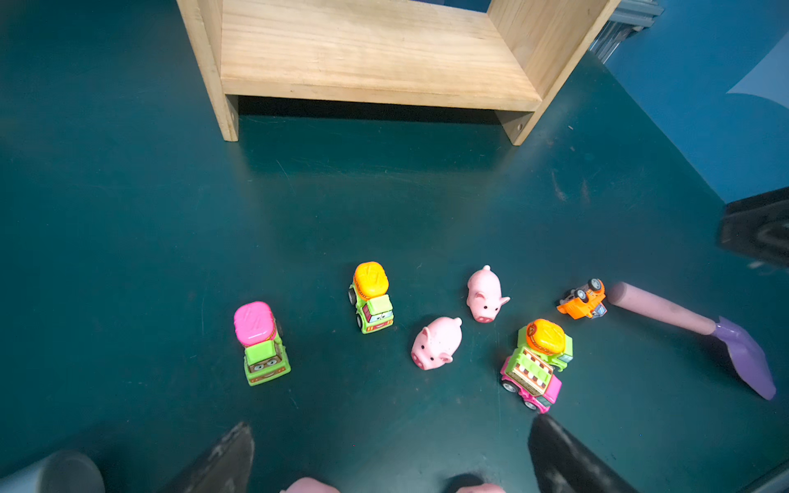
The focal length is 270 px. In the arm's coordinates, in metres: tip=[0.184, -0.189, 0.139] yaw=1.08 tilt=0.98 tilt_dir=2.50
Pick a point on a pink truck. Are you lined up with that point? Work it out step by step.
Pink truck: pixel (530, 378)
Where the gripper would land, going straight down: (345, 435)
Error right in the picture ≈ 0.144 m
Error up in the picture ≈ 0.036 m
Picture right, in the arm's axes = (cos(yaw), sin(yaw)) = (cos(1.08), sin(1.08)) = (0.471, 0.882)
Picture up, in the arm's axes = (-sin(yaw), cos(yaw)) = (-0.882, 0.471)
Move = error right × picture right + error up × picture up = 0.144 × (0.471, 0.882) + 0.036 × (-0.882, 0.471) = (0.036, 0.144) m
New position = tip + move = (0.184, -0.189) + (0.036, 0.144) = (0.220, -0.045) m
Length of the move = √(0.036² + 0.144²) = 0.148 m
Lined up (within 0.02 m)? 0.148 ≥ 0.02, so no
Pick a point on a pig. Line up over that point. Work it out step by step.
Pig: pixel (437, 343)
Where the gripper would land, going straight down: (345, 435)
Error right in the picture ≈ 0.067 m
Error up in the picture ≈ 0.061 m
Picture right, in the arm's axes = (cos(yaw), sin(yaw)) = (cos(1.08), sin(1.08)) = (0.471, 0.882)
Picture up, in the arm's axes = (-sin(yaw), cos(yaw)) = (-0.882, 0.471)
Move = error right × picture right + error up × picture up = 0.067 × (0.471, 0.882) + 0.061 × (-0.882, 0.471) = (-0.022, 0.088) m
New position = tip + move = (0.184, -0.189) + (-0.022, 0.088) = (0.162, -0.101) m
Length of the move = √((-0.022)² + 0.088²) = 0.091 m
Lined up before moving (within 0.02 m)? 0.091 ≥ 0.02, so no
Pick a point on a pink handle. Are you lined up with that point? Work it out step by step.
Pink handle: pixel (626, 295)
Where the gripper would land, going straight down: (345, 435)
Error right in the picture ≈ 0.299 m
Error up in the picture ≈ 0.124 m
Picture right, in the arm's axes = (cos(yaw), sin(yaw)) = (cos(1.08), sin(1.08)) = (0.471, 0.882)
Picture up, in the arm's axes = (-sin(yaw), cos(yaw)) = (-0.882, 0.471)
Move = error right × picture right + error up × picture up = 0.299 × (0.471, 0.882) + 0.124 × (-0.882, 0.471) = (0.031, 0.322) m
New position = tip + move = (0.184, -0.189) + (0.031, 0.322) = (0.215, 0.133) m
Length of the move = √(0.031² + 0.322²) = 0.323 m
Lined up (within 0.02 m)? 0.323 ≥ 0.02, so no
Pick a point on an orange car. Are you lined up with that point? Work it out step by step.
Orange car: pixel (582, 303)
Where the gripper would land, going straight down: (345, 435)
Error right in the picture ≈ 0.231 m
Error up in the picture ≈ 0.109 m
Picture right, in the arm's axes = (cos(yaw), sin(yaw)) = (cos(1.08), sin(1.08)) = (0.471, 0.882)
Picture up, in the arm's axes = (-sin(yaw), cos(yaw)) = (-0.882, 0.471)
Move = error right × picture right + error up × picture up = 0.231 × (0.471, 0.882) + 0.109 × (-0.882, 0.471) = (0.013, 0.255) m
New position = tip + move = (0.184, -0.189) + (0.013, 0.255) = (0.197, 0.066) m
Length of the move = √(0.013² + 0.255²) = 0.255 m
Lined up (within 0.02 m)? 0.255 ≥ 0.02, so no
